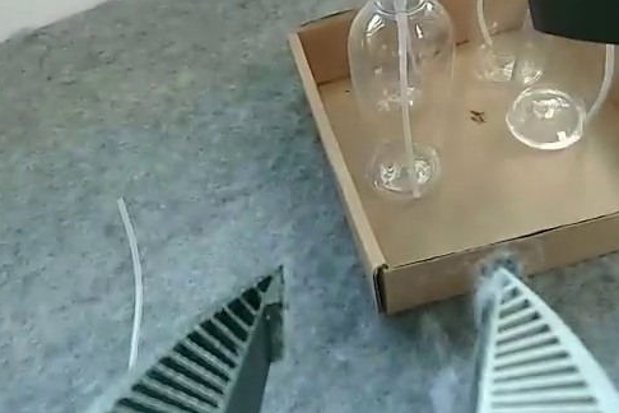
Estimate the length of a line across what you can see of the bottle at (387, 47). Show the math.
Physical size ~ 4.1 cm
Edges: (348, 47), (454, 47)
Size in pixels = 454 - 348 = 106 px
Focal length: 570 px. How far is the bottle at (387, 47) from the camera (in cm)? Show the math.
Distance from the camera = focal length * physical size / size in pixels = 570 * 4.1 / 106 = 22.0 cm
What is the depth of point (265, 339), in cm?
12.0
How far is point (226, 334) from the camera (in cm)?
10.9
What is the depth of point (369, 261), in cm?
21.4
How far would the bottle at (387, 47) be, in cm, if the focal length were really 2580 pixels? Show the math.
Distance from the camera = focal length * physical size / size in pixels = 2580 * 4.1 / 106 = 99.8 cm
